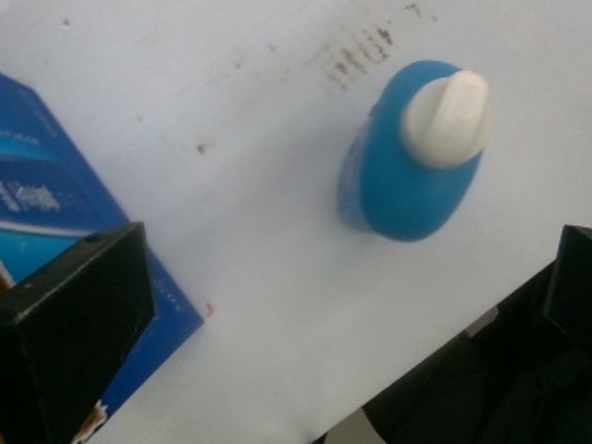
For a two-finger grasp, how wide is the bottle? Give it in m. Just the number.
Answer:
0.051
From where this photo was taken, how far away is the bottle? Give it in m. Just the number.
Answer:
0.156
